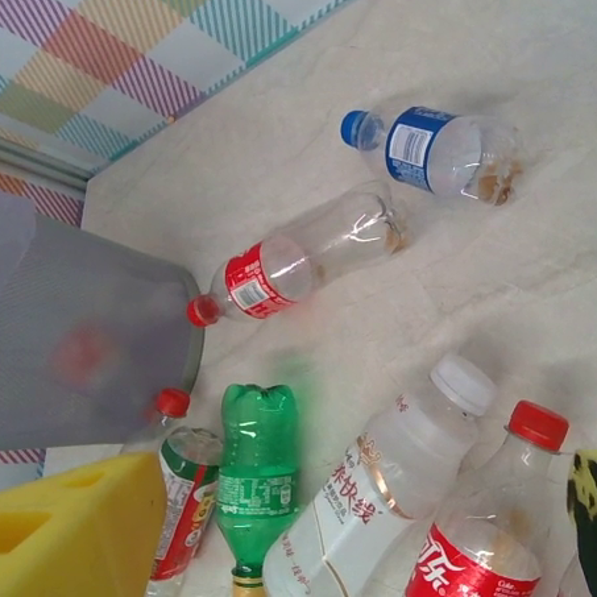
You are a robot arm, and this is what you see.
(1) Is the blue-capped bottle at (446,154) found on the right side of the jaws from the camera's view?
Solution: Yep.
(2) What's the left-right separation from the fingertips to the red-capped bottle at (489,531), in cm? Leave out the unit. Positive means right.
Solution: 6.9
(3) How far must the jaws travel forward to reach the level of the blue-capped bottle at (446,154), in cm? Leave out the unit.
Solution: 27.3
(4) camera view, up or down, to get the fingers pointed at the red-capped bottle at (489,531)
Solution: down
